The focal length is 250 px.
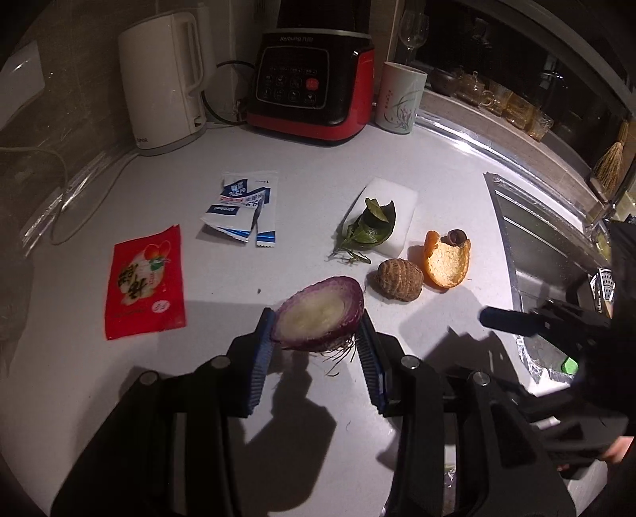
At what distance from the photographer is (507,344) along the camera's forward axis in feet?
0.591

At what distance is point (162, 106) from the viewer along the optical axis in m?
0.284

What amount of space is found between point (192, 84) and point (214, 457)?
44.2 centimetres

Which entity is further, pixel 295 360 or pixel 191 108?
pixel 191 108

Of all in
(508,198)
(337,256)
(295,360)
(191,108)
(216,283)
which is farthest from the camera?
(508,198)

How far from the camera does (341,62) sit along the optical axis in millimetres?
262

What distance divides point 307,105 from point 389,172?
0.520ft

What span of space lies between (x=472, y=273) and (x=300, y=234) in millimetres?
194

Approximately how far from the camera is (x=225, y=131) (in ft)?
1.286

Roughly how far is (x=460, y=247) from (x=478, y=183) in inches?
8.79

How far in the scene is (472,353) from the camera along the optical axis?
0.177m

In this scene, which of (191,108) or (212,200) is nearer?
(212,200)

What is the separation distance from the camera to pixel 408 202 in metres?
0.258

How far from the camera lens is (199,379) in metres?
0.067

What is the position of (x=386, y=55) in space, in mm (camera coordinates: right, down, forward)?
(156, -435, 369)

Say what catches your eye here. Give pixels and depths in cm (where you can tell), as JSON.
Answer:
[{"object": "white block", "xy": [398, 199]}, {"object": "orange peel", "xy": [447, 263], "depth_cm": 21.6}, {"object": "brown taro root", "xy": [400, 284], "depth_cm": 18.9}, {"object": "white counter", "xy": [278, 159], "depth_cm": 33.1}, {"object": "red packet", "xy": [145, 284], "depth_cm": 19.4}, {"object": "white kettle", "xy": [163, 84], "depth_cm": 25.5}]

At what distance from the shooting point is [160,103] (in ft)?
0.913

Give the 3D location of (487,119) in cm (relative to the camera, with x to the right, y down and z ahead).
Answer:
(39.3, -31.5, 38.1)
